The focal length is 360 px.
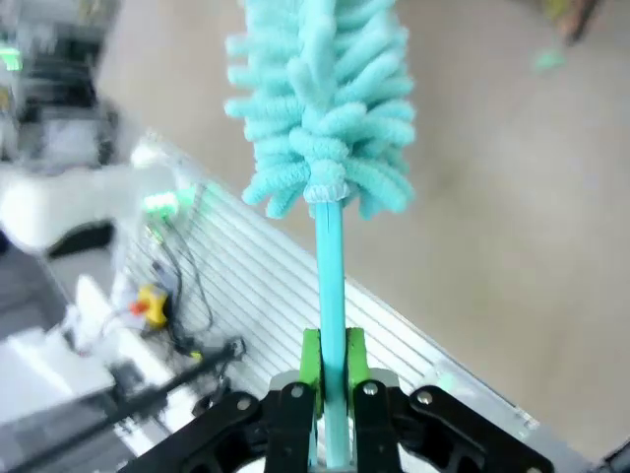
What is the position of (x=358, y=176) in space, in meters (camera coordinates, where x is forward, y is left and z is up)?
(0.113, -0.015, 0.022)

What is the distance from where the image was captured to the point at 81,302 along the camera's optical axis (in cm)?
89.0

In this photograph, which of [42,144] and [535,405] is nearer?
[535,405]

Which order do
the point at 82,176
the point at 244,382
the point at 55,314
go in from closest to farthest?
the point at 82,176 → the point at 244,382 → the point at 55,314

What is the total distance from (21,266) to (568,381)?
4.18 metres

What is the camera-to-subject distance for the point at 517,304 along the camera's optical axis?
357 mm

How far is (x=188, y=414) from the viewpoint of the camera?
2.468ft

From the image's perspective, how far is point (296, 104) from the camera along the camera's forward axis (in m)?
0.11

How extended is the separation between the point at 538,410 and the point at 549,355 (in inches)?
3.34

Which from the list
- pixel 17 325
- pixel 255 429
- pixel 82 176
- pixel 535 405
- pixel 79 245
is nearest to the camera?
pixel 255 429

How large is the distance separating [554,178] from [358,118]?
322 millimetres

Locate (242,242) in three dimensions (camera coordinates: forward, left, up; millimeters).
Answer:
(695, 142, 4)

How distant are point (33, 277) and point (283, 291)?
361.4cm

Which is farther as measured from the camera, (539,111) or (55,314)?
(55,314)

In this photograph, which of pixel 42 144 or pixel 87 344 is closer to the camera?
pixel 87 344

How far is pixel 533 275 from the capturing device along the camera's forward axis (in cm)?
34.3

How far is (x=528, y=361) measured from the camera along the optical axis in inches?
14.16

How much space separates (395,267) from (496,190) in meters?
0.15

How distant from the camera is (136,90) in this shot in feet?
1.87

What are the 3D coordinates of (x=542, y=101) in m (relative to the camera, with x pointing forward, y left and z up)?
(0.301, -0.244, 0.154)

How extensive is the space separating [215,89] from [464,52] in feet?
1.16

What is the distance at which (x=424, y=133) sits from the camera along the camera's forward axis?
370 mm

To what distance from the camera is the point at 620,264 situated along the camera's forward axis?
11.38 inches
